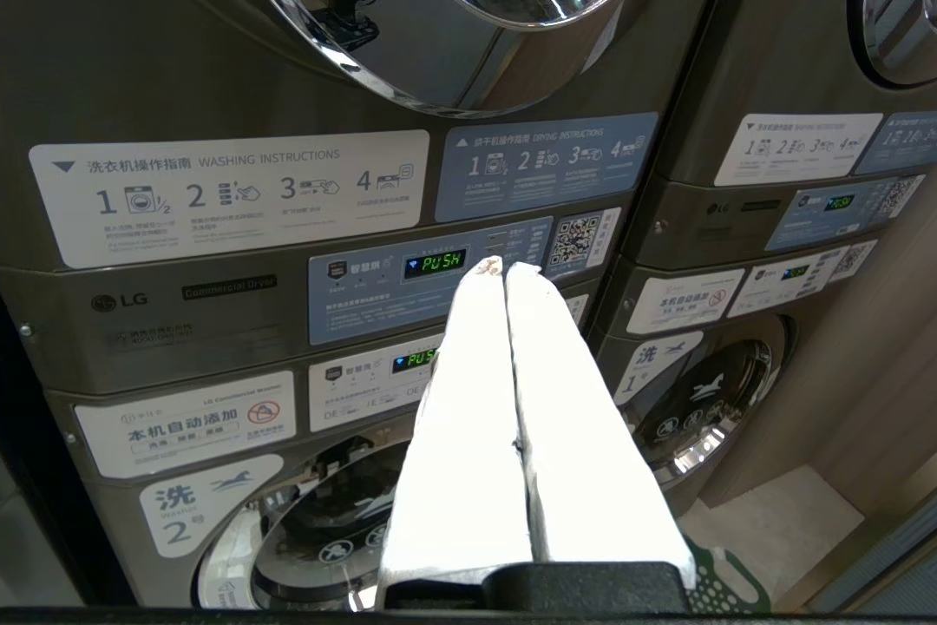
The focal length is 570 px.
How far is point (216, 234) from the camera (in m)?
0.45
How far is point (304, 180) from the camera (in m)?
0.45
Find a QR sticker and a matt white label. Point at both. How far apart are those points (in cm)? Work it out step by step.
QR sticker: at (576, 233), depth: about 67.7 cm
Matt white label: at (175, 198), depth: about 41.4 cm
Difference across the image: about 35.2 cm
Depth difference = 67.7 - 41.4 = 26.3 cm
Total distance = sqrt(difference across the image^2 + depth difference^2) = sqrt(35.2^2 + 26.3^2) = 43.9 cm
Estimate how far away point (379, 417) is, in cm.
69.5
